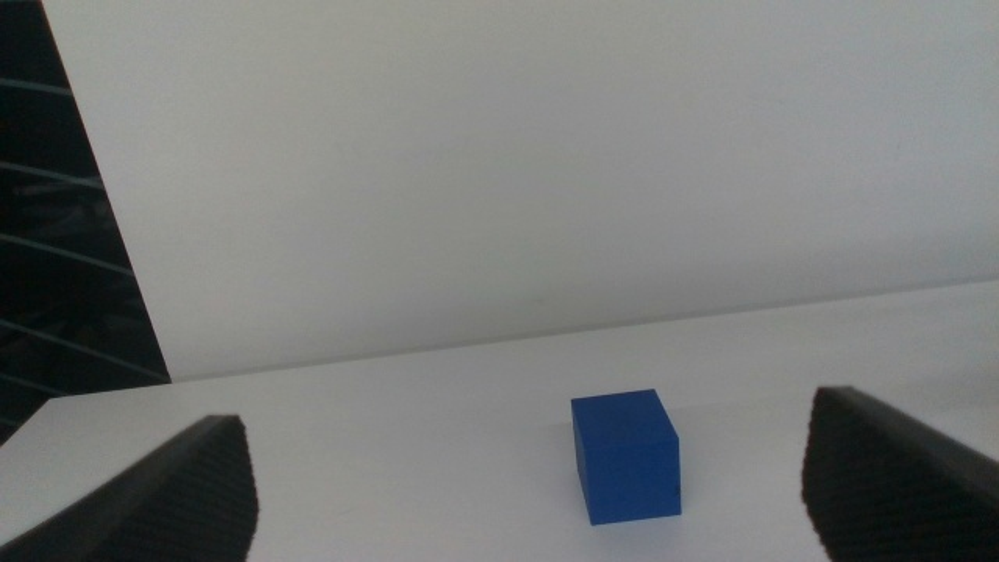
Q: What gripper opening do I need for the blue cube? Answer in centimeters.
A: 5.4 centimeters wide.
